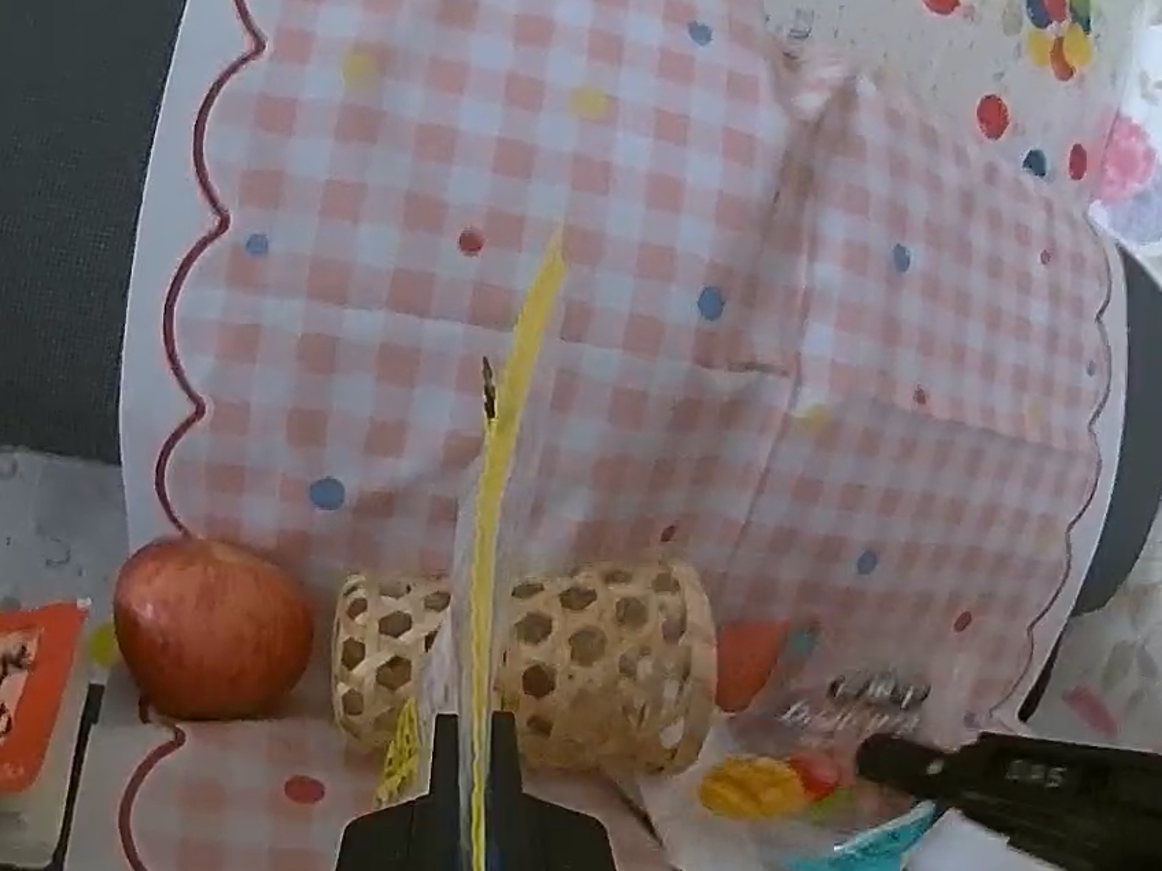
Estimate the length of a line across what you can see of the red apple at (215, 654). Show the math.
Actual size ≈ 7.1 cm
Edges: (215, 539), (215, 720)
Apparent size = 720 - 539 = 181 px
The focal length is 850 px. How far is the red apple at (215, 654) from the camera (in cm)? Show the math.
Distance = focal length · actual size / apparent size = 850 · 7.1 / 181 = 33.3 cm
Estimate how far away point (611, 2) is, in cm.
29.9
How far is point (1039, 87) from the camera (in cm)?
53.9
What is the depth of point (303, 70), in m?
0.280
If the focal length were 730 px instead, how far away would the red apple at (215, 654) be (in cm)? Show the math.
Distance = focal length · actual size / apparent size = 730 · 7.1 / 181 = 28.6 cm
